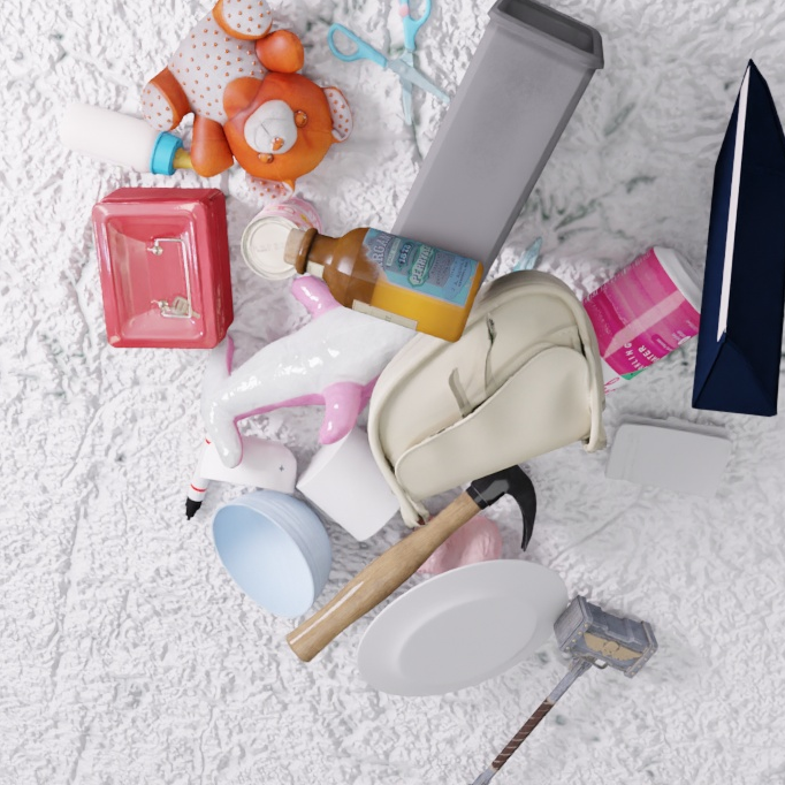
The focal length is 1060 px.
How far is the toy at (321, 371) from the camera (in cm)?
108.7
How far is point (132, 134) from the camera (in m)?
1.023
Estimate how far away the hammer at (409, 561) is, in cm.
110.9
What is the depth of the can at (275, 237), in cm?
104.1
